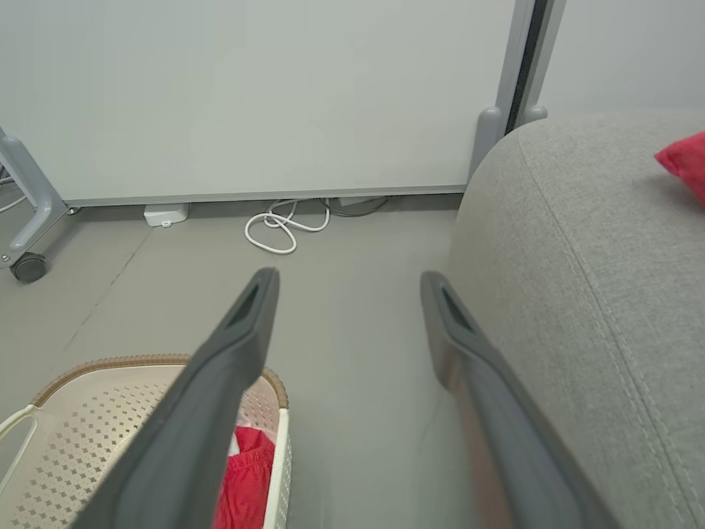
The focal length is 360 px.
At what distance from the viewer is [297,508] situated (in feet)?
1.39

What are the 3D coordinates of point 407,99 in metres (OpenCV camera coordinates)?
(0.095, -0.287, 0.617)

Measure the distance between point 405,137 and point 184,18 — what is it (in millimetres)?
406

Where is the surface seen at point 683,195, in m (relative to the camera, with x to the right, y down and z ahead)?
(0.223, -0.046, 0.232)

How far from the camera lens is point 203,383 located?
0.07 metres

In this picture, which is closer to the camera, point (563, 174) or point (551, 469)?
point (551, 469)

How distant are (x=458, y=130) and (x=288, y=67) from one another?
1.047 ft

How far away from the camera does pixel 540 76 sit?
582 mm

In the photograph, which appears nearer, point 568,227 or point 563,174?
point 568,227

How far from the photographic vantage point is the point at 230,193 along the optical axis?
769mm

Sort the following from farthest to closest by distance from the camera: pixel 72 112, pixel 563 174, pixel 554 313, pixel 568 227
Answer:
1. pixel 72 112
2. pixel 563 174
3. pixel 568 227
4. pixel 554 313

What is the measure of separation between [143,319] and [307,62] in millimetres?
530

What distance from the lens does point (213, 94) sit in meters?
0.62

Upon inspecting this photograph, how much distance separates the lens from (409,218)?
2.622 ft

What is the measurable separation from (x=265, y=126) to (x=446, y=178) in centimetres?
37.1

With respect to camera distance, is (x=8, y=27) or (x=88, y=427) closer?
(x=88, y=427)

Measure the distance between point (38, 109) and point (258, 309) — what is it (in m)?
0.85

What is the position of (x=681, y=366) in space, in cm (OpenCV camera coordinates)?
(15.7, 4.9, 16.5)

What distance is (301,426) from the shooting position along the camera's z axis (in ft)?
1.62

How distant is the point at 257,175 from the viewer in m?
0.74

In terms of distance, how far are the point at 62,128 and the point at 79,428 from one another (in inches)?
22.76

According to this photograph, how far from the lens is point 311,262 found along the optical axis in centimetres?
71.8

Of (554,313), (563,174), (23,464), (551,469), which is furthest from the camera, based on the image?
(23,464)
